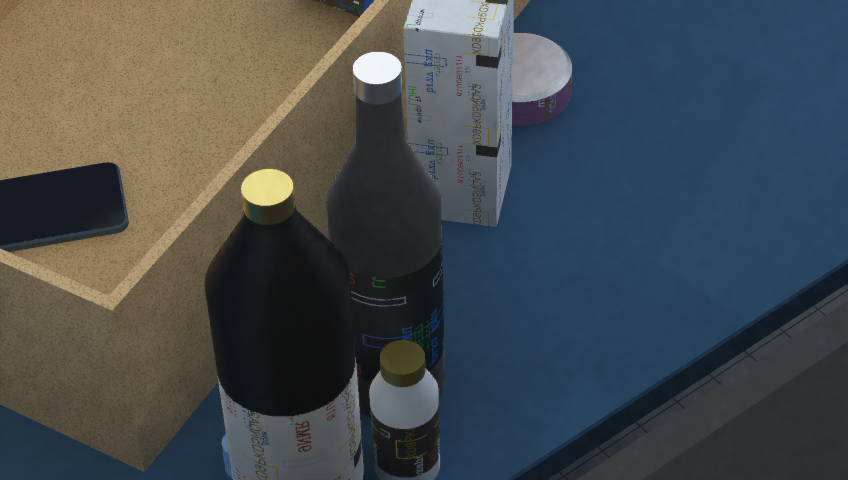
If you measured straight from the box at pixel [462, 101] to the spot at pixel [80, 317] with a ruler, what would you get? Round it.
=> About 34 cm
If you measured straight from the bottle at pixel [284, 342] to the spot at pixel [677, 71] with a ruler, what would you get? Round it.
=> About 61 cm
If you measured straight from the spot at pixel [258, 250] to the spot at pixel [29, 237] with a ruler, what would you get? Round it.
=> About 44 cm
